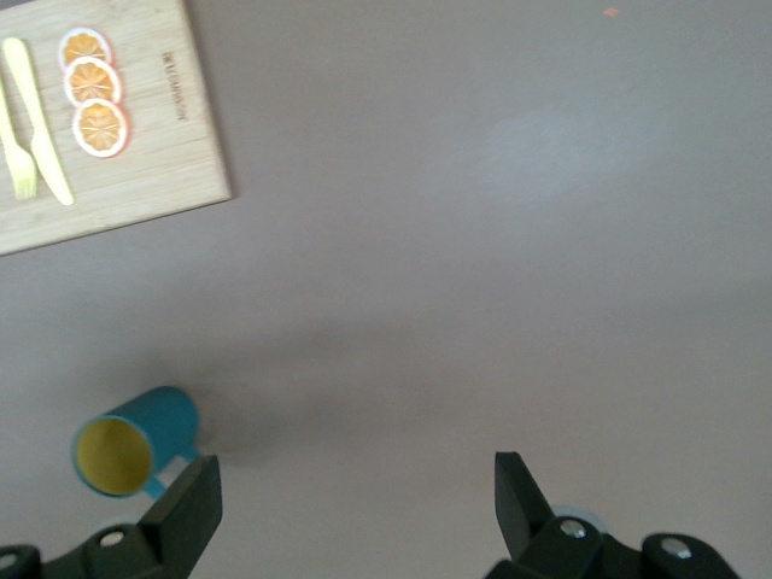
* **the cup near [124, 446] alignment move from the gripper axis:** 26.9cm to the left / 14.4cm down.
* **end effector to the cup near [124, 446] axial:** 31.9cm.
